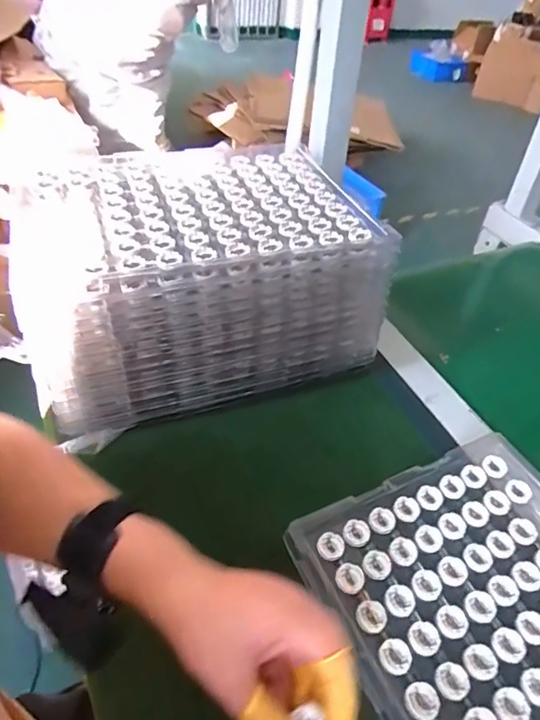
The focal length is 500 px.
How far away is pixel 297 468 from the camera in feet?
1.760

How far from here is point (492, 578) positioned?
16.73 inches

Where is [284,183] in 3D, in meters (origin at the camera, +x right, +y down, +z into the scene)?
(0.017, -0.203, 0.574)

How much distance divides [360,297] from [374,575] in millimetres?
265

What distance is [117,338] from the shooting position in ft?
1.434

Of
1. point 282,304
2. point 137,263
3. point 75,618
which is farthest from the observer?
point 282,304

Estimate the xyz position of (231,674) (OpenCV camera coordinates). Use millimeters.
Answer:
(-22, 180, 284)

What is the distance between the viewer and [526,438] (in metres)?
1.233

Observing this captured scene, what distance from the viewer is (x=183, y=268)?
1.413 feet

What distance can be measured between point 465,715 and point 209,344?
1.164 feet

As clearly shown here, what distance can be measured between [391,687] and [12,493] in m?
0.299

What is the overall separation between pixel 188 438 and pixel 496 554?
30.8cm

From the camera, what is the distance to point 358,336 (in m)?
0.553

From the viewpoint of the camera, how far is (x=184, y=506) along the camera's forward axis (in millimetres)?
520

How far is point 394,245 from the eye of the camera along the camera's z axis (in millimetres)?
478

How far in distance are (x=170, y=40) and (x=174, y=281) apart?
221.0 cm

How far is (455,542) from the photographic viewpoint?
17.57 inches

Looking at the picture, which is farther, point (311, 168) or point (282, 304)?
point (311, 168)

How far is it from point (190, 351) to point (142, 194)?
7.46 inches

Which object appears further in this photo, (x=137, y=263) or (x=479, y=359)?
(x=479, y=359)

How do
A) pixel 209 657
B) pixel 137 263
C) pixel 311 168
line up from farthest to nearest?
pixel 311 168, pixel 137 263, pixel 209 657

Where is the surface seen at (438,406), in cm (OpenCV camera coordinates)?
(19.7, 5.4, 58.0)

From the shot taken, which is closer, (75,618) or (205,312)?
(75,618)
